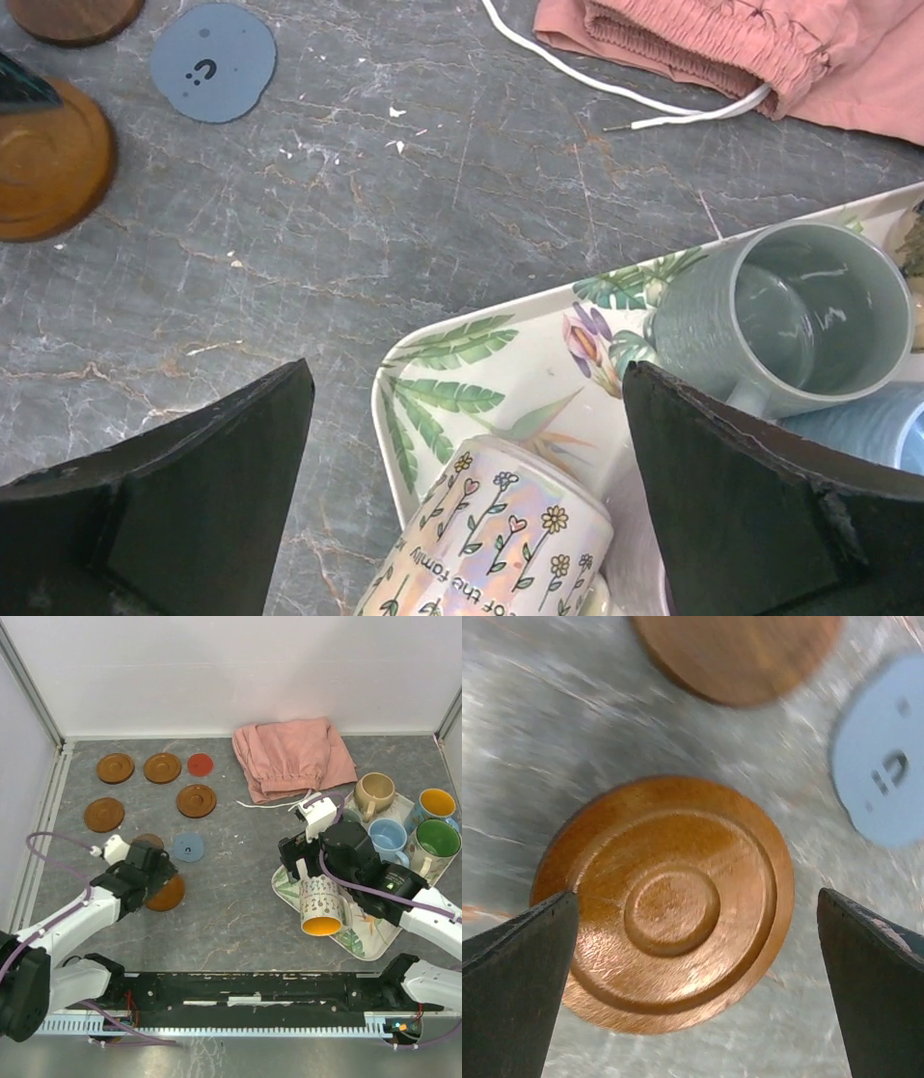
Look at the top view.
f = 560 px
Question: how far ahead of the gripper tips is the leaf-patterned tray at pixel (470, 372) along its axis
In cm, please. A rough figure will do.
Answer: About 10 cm

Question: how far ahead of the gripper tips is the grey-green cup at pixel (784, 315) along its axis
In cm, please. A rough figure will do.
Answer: About 13 cm

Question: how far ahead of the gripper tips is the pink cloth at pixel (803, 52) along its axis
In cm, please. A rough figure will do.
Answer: About 26 cm

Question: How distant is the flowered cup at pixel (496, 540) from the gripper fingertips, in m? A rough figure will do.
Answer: About 0.11 m

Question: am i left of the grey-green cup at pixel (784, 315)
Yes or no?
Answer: Yes

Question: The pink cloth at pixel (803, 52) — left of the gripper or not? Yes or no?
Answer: No

